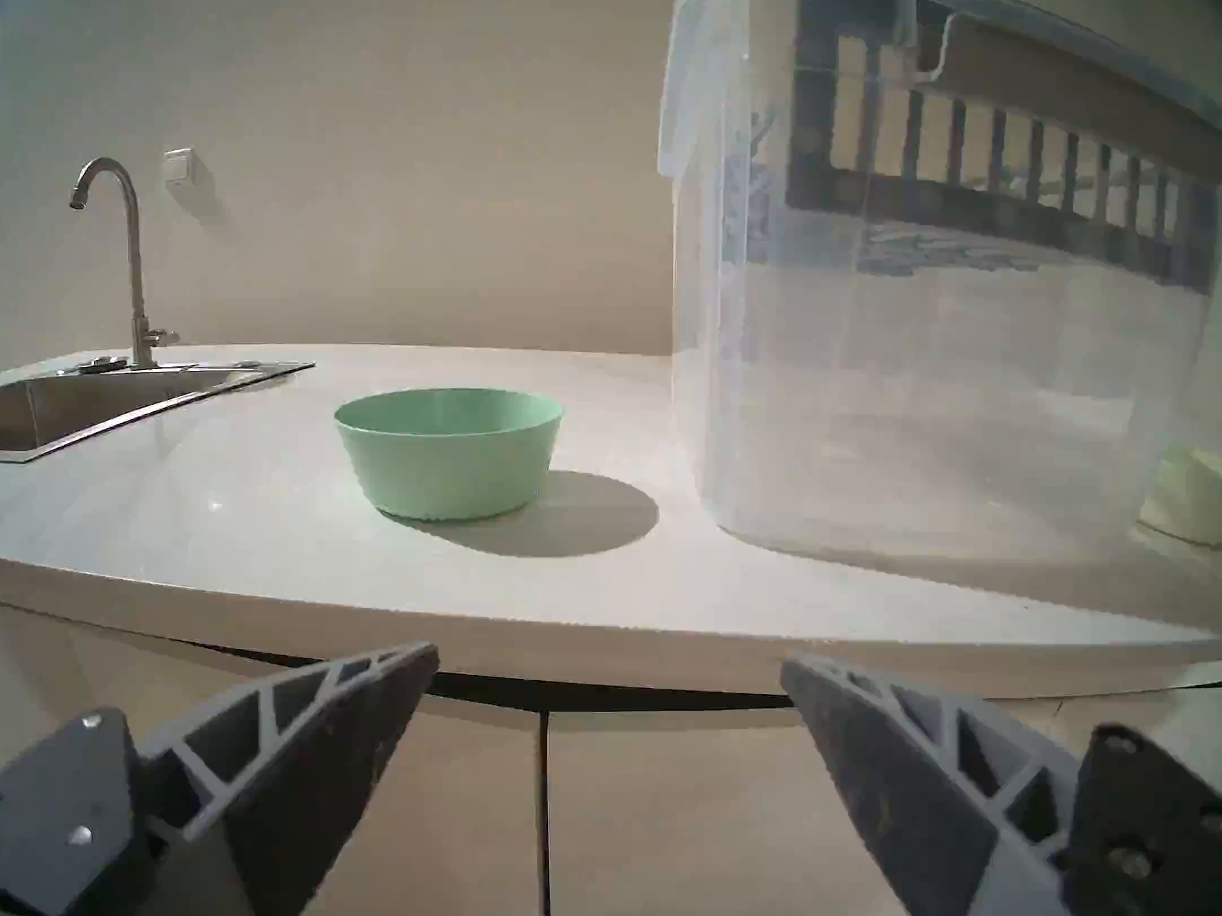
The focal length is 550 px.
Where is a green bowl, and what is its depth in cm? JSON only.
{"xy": [430, 452], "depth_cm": 23.7}
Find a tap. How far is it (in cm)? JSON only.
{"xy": [145, 339], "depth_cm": 68.7}
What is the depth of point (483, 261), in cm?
110.3
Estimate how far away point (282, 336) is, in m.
1.170
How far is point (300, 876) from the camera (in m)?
0.067
